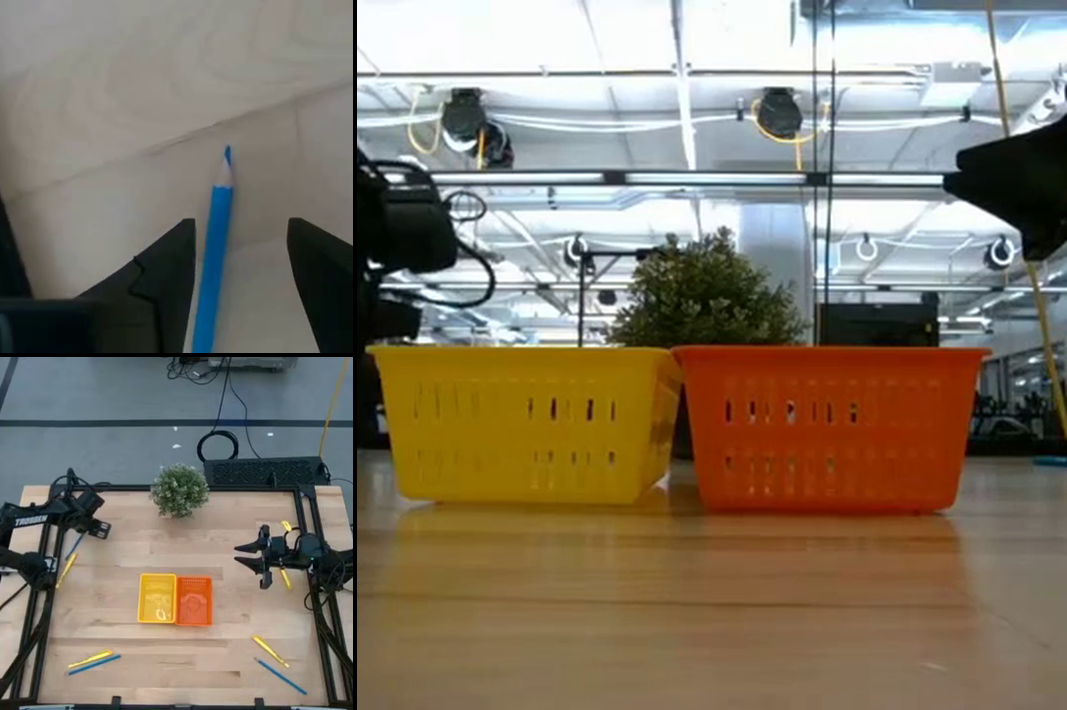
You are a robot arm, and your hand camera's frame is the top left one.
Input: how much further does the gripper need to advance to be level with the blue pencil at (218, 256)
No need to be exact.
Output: around 1 cm
